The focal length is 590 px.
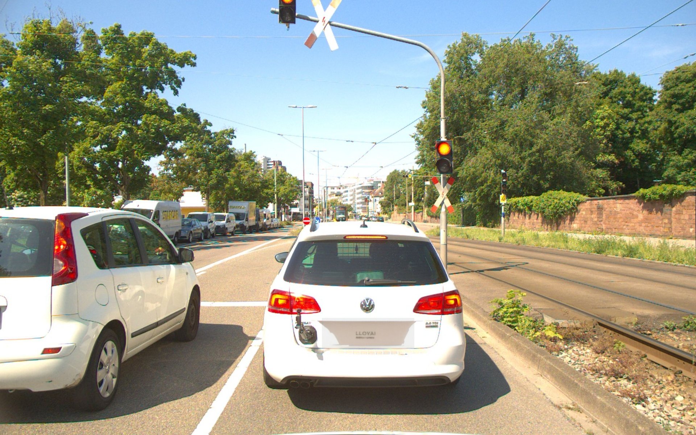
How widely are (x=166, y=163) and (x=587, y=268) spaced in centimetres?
3703

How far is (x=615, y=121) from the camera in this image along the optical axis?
250ft

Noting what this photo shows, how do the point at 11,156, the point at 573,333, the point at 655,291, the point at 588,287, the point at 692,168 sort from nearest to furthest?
the point at 573,333
the point at 655,291
the point at 588,287
the point at 11,156
the point at 692,168

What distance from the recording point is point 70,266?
14.1ft

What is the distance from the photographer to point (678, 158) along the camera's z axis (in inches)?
3126

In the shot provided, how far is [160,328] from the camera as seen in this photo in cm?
585

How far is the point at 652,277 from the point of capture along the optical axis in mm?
12486

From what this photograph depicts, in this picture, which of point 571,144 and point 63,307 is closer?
point 63,307

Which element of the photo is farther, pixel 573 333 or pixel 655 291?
pixel 655 291

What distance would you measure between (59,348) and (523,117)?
49744mm

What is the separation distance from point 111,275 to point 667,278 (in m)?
11.4

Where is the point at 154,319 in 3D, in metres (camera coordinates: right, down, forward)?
(-1.91, 0.97, 5.61)

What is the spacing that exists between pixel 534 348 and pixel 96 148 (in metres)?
34.1

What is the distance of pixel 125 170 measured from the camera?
33990mm

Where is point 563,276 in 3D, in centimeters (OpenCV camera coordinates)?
(461, 131, 1285)

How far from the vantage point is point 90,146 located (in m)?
31.0

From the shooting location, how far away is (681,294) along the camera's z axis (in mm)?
9698

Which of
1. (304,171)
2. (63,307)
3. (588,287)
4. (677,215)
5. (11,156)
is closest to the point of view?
(63,307)

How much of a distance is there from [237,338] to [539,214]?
38.9 meters

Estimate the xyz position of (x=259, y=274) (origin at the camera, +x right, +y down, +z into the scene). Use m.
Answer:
(-2.46, 1.51, 15.27)

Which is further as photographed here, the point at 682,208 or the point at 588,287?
the point at 682,208

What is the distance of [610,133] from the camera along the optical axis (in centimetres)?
7769

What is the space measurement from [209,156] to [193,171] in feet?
28.9
